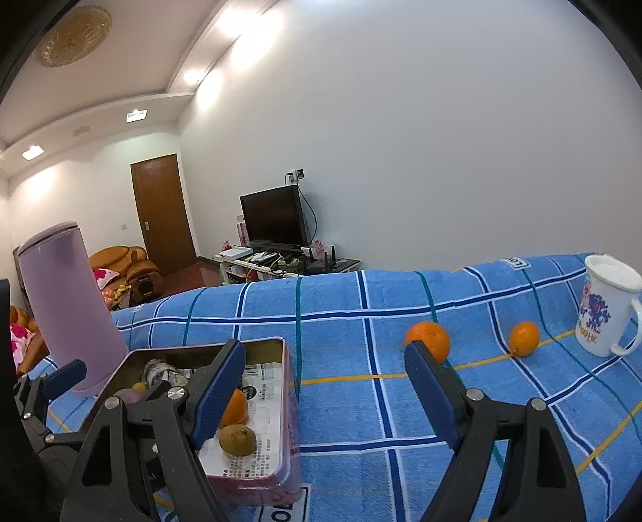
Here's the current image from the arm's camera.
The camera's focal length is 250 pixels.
Can you estimate how far the surface at (271,80) is from the tin at (290,401) (mm)? No need to be exact. Reply in plain English. Measured point to point, the tin at (290,401) and the surface at (271,80) are 2231 millimetres apart.
If I'm looking through this camera, how far away is the tin at (290,401) (mm)? No need to be exact. Reply in plain English. The range from the camera to the tin at (290,401) is 174 millimetres.
Find the distance between the surface at (420,201) and the camera. In mm, please. No need to be exact. Reply in plain English. The range from the camera to the surface at (420,201) is 1181 millimetres.
How far does the cloth at (361,321) lie from the point of view of this shot (mm)? No need to be exact. Reply in plain English. Relative to the camera, the cloth at (361,321) sits at a depth of 273 millimetres.
What's the range from the camera to the surface at (398,119) (mm)? No need to be exact. Reply in plain English. The camera sees the surface at (398,119) at a depth of 1074 millimetres.
How far does the cloth at (361,321) sit from the surface at (385,376) (mm)? No need to be exact. Reply in plain English. The direct distance between the surface at (385,376) and the cloth at (361,321) works out to 72 millimetres.
I'd like the distance from the camera to the surface at (301,265). In mm, please. No need to be exact. Reply in plain English. The depth at the surface at (301,265) is 1562 millimetres.
